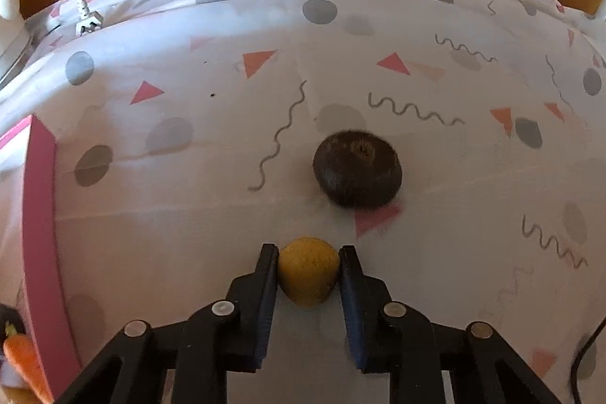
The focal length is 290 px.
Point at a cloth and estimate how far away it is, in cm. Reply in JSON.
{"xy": [450, 226], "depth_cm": 13.8}
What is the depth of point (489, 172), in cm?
15.6
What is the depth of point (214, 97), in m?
0.18
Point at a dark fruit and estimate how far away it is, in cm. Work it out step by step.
Position in the image: (357, 173)
Edges: (313, 169), (401, 169)
Span in pixels = 401 - 313 = 88 px
Actual span ~ 4.2 cm
Depth = focal length * actual span / span in pixels = 290 * 4.2 / 88 = 13.8 cm
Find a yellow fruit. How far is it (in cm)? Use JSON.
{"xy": [309, 275], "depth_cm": 10.2}
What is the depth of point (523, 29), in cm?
24.3
